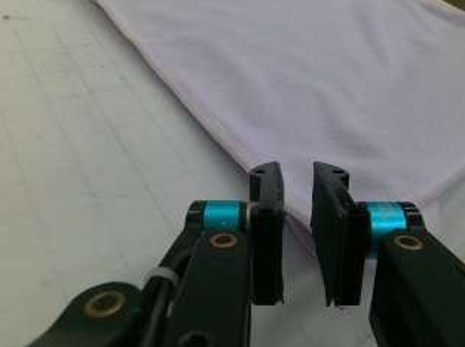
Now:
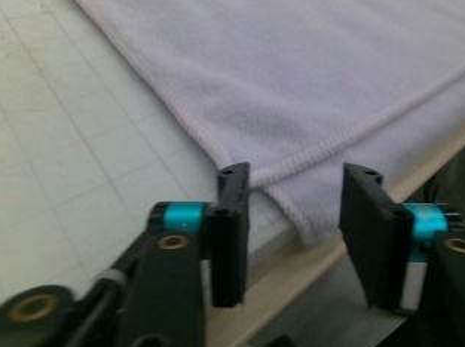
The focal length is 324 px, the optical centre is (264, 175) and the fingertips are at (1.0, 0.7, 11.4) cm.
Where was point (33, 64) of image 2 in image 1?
[117, 142]
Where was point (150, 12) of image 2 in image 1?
[218, 81]
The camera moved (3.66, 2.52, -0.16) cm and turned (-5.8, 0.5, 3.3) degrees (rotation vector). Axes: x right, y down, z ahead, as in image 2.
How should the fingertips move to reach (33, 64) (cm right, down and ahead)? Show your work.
Match in image 1: (117, 142)
Lens distortion: small
With the camera's turn undone = (117, 142) rotated by (5.8, -0.5, -3.3) degrees = (109, 117)
Parallax in x = 109 - 33 = 76 px
Pixels from centre = 109 - 264 = -155 px
Depth = (focal length * move right - pixels from centre * move ahead) / parallax = (324 * 3.66 - (-155) * (-0.16)) / 76 = (1185.84 - 24.8) / 76 = 1161.04 / 76 = 15.3 cm
Right of the camera = (x - centre x) * depth / focal length = (33 - 264) * 15.3 / 324 = -10.9 cm
Down from the camera = (y - centre y) * depth / focal length = (64 - 175) * 15.3 / 324 = -5.2 cm
Offset = (right, down, depth) - fingertips = (-10.9, -5.2, 15.3) - (1.0, 0.7, 11.4) = (-11.9, -5.9, 3.9) cm
Between the fingers? no
